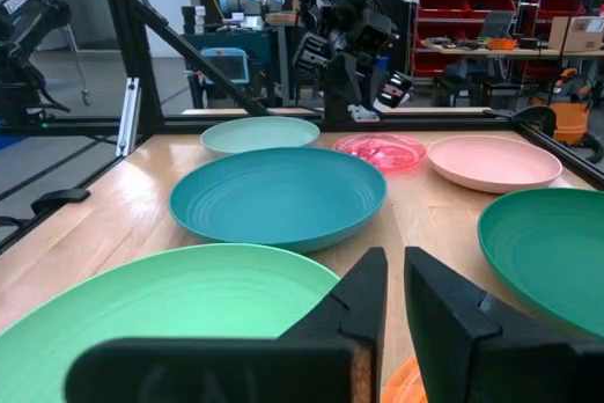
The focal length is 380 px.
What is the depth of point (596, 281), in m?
0.317
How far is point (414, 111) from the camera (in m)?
0.716
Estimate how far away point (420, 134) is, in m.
0.650
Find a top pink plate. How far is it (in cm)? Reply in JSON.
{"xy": [494, 165], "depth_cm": 50.7}
